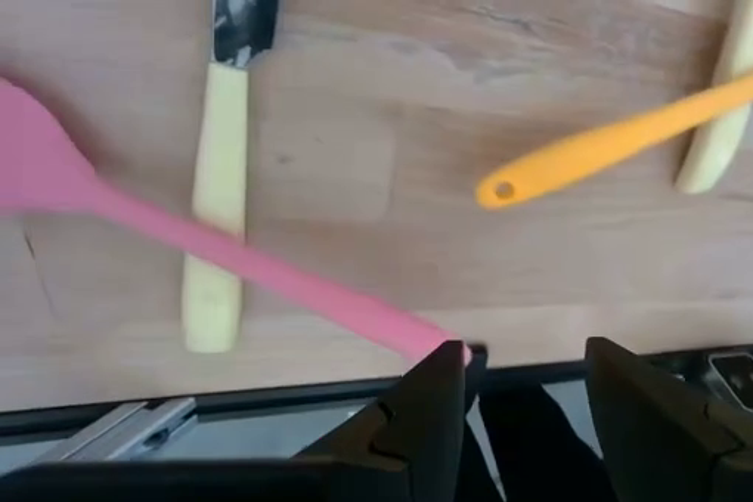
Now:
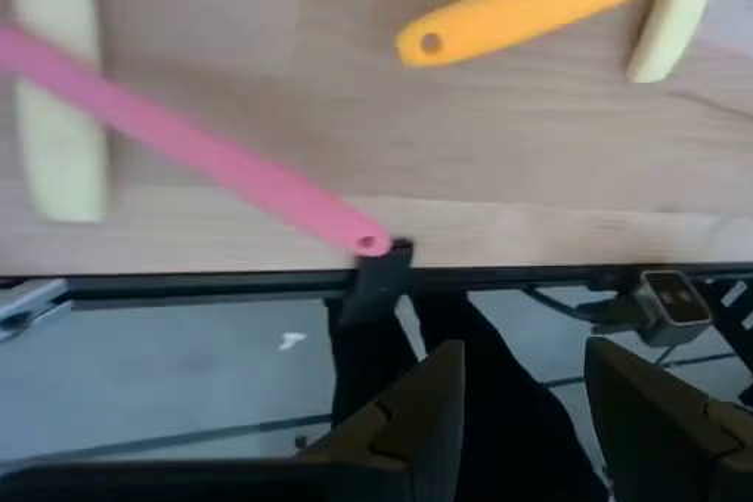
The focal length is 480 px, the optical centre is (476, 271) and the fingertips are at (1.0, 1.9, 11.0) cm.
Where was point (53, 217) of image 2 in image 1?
[196, 350]
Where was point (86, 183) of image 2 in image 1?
[224, 321]
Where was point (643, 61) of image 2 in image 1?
[691, 175]
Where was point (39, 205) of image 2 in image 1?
[187, 341]
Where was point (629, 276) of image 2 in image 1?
[695, 362]
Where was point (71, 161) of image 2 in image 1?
[215, 305]
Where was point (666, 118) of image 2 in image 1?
[718, 217]
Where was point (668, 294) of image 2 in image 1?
[737, 378]
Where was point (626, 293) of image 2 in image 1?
[694, 378]
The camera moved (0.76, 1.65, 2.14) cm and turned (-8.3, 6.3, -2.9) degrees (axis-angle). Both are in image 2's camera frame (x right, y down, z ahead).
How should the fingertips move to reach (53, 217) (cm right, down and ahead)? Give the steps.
Match in image 1: (196, 350)
Lens distortion: small
With the camera's turn undone = (196, 350) rotated by (8.3, -6.3, 2.9) degrees = (122, 266)
Disparity in x = 122 - 53 = 69 px
Pixels from centre = 122 - 476 = -354 px
Depth = (focal length * move right - pixels from centre * move ahead) / disparity = (480 * 0.76 - (-354) * 2.14) / 69 = (364.8 - (-757.56)) / 69 = 1122.36 / 69 = 16.3 cm
Right of the camera ~ -14.6 cm
Down from the camera ~ -1.8 cm
From the fingertips = (right, down, depth) - fingertips = (-14.6, -1.8, 16.3) - (1.0, 1.9, 11.0) = (-15.6, -3.7, 5.3) cm
Between the fingers? no
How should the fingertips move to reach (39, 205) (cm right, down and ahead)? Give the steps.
Match in image 1: (187, 341)
Lens distortion: small
With the camera's turn undone = (187, 341) rotated by (8.3, -6.3, 2.9) degrees = (111, 257)
Disparity in x = 111 - 39 = 72 px
Pixels from centre = 111 - 476 = -365 px
Depth = (focal length * move right - pixels from centre * move ahead) / disparity = (480 * 0.76 - (-365) * 2.14) / 72 = (364.8 - (-781.1)) / 72 = 1145.9 / 72 = 15.9 cm
Right of the camera ~ -14.7 cm
Down from the camera ~ -2.2 cm
From the fingertips = (right, down, depth) - fingertips = (-14.7, -2.2, 15.9) - (1.0, 1.9, 11.0) = (-15.7, -4.1, 4.9) cm
Between the fingers? no
